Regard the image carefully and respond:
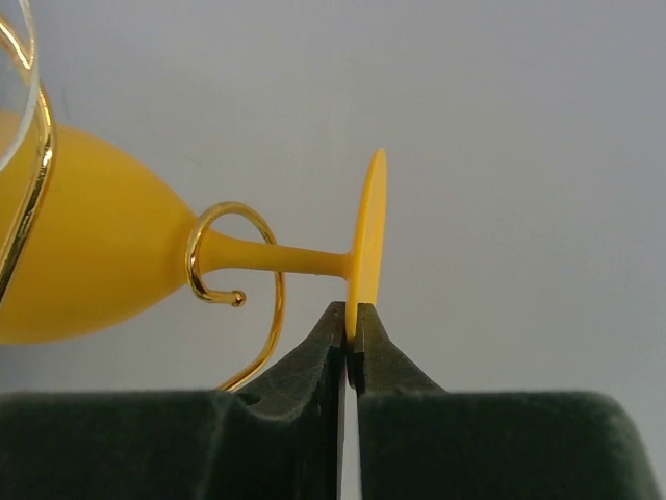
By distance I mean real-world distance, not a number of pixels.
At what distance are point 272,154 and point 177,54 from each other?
10.8 centimetres

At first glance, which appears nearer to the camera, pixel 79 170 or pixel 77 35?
pixel 79 170

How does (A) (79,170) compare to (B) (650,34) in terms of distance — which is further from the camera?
(B) (650,34)

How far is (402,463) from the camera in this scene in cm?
3.0

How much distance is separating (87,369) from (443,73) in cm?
35.6

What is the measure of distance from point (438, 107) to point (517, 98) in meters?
0.04

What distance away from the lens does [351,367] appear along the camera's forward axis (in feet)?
0.29

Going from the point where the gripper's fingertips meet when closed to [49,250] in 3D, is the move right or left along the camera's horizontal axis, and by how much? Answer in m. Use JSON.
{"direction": "left", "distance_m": 0.085}

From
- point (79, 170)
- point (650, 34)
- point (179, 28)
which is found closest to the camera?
point (79, 170)

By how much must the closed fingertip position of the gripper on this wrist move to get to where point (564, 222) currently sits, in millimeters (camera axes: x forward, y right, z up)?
(88, 119, 35)

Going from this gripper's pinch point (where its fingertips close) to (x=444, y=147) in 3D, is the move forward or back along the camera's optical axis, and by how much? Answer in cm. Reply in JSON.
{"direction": "forward", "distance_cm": 11.4}

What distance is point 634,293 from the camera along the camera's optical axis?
225mm

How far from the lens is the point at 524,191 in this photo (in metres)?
0.24

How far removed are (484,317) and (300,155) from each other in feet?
0.51

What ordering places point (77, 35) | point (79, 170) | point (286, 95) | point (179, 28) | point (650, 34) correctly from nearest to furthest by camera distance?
point (79, 170) < point (650, 34) < point (286, 95) < point (179, 28) < point (77, 35)

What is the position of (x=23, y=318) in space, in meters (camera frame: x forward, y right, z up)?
(0.136, -0.088, -0.020)

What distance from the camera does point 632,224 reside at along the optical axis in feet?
0.73

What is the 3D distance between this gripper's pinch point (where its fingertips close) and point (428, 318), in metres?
0.14

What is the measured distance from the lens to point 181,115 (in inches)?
13.25

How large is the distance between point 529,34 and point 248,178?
196 millimetres

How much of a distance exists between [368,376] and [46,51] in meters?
0.42

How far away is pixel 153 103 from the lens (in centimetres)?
34.5

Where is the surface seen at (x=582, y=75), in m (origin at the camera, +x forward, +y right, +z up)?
(0.230, 0.133, 0.093)

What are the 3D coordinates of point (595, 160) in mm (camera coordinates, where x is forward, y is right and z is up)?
(229, 140, 48)

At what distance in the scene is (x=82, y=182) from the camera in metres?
0.14

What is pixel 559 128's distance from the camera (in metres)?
0.24
